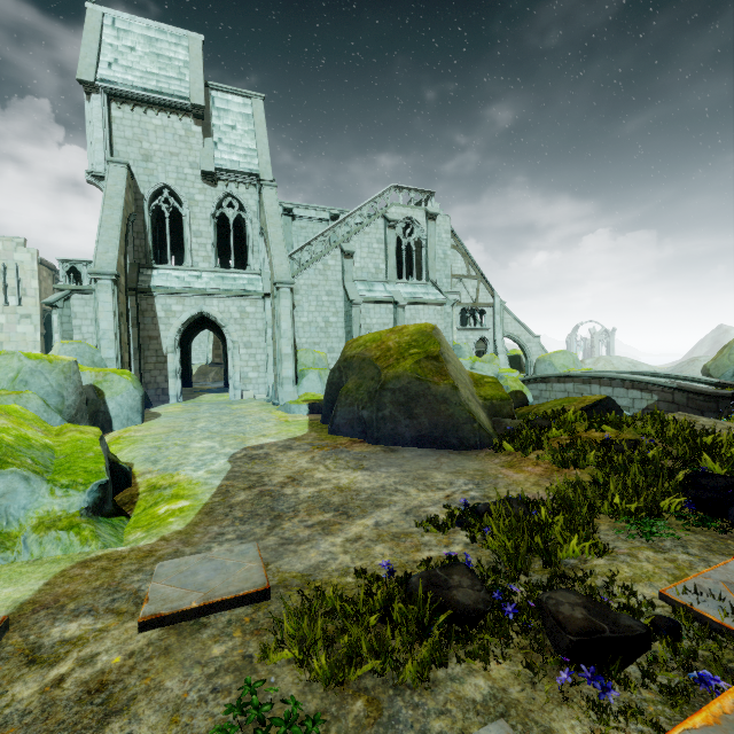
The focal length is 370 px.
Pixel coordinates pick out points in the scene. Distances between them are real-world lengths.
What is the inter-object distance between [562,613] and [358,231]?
24.0 m

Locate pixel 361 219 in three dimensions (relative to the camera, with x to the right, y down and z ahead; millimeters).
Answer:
(-376, -10748, 26766)

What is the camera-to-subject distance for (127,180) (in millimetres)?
17531

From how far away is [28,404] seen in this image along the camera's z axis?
906 centimetres

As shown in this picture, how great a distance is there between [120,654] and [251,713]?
1.30 m

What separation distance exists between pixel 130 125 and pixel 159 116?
1.55 metres

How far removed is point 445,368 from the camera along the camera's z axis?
10242mm

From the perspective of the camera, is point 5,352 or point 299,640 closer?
point 299,640

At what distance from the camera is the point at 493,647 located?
265 centimetres

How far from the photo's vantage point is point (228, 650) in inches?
106

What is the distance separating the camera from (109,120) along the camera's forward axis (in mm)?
18172

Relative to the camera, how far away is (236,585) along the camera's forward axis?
328cm

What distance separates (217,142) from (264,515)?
73.4 ft

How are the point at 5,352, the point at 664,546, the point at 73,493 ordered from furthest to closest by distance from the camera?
1. the point at 5,352
2. the point at 73,493
3. the point at 664,546

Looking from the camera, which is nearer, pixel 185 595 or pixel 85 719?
pixel 85 719

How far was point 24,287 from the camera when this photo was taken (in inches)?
1391

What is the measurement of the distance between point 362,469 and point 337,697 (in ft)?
17.0

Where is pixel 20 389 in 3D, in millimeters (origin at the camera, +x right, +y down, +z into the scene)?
(-9040, 583, 9562)

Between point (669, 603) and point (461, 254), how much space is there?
31.2 meters

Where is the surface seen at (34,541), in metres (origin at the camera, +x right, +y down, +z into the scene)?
(-4.05, 2.13, 4.47)

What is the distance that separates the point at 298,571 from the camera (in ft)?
12.4

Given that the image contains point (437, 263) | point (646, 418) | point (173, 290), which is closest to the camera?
point (646, 418)

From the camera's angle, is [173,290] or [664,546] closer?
[664,546]
